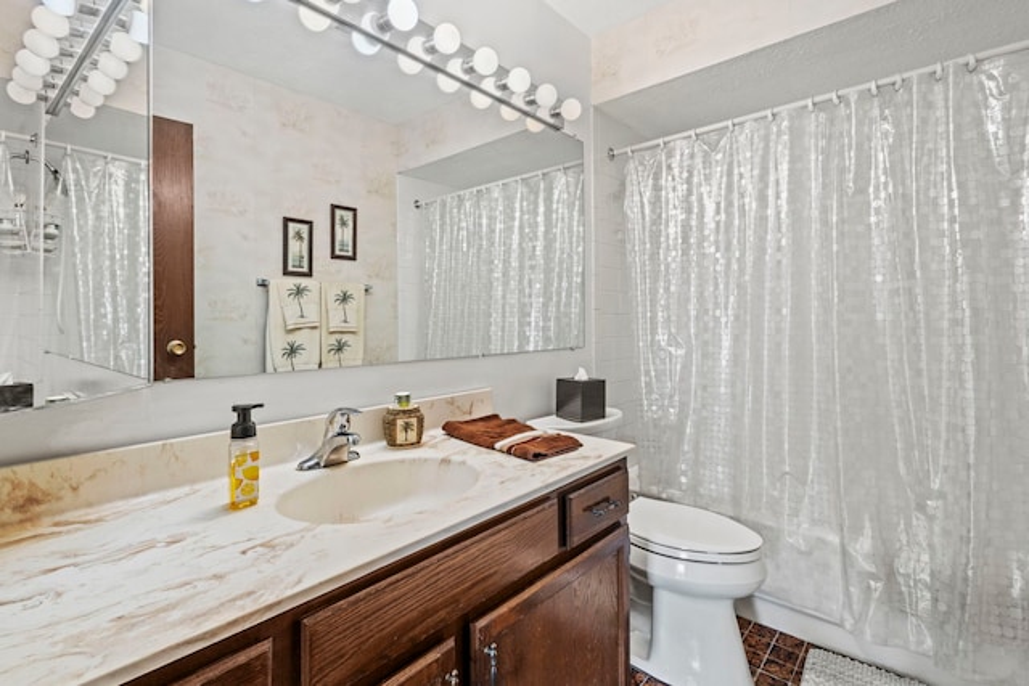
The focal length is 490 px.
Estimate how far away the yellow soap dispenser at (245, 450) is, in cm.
83.1
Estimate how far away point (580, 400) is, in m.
1.711
